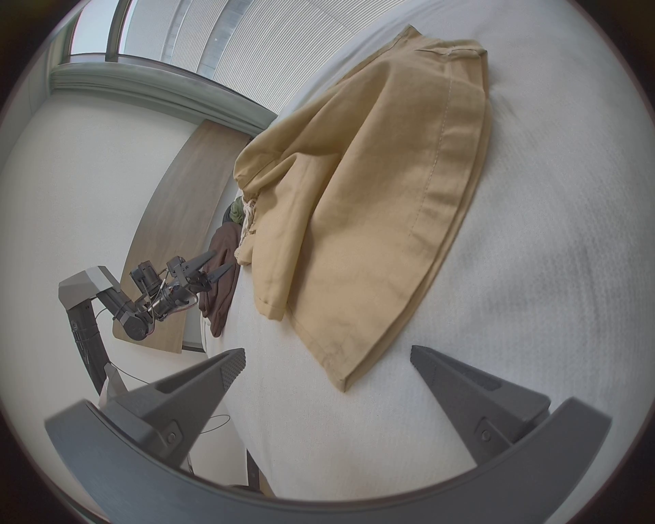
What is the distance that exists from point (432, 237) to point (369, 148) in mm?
69

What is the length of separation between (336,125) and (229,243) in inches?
16.63

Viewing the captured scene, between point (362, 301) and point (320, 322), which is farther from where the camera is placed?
point (320, 322)

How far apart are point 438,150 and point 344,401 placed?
157mm

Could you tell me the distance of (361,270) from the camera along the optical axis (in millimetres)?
114

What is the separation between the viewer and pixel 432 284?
78 millimetres

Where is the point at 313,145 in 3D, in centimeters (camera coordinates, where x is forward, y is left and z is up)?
(15.5, 1.2, 11.5)

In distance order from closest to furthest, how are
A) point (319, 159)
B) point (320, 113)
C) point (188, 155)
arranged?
point (320, 113) → point (319, 159) → point (188, 155)

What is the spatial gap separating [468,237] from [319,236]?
0.377 ft

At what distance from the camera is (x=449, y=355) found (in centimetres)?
6.3

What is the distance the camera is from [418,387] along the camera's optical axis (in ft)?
0.219

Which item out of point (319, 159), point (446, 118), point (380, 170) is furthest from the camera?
point (319, 159)

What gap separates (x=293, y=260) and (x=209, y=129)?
1.455 metres

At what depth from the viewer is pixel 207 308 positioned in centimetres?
44.5

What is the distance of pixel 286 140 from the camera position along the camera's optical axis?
170 mm

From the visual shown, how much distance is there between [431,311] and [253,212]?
368 millimetres

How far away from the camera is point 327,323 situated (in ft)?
0.410

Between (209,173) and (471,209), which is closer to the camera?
(471,209)

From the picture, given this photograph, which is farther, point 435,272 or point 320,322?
point 320,322

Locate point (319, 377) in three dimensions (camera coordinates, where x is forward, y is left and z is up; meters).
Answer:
(0.116, 0.005, -0.085)

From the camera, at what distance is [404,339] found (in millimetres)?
81

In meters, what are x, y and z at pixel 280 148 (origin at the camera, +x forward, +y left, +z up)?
(0.187, 0.055, 0.137)

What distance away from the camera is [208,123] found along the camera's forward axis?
0.921 m
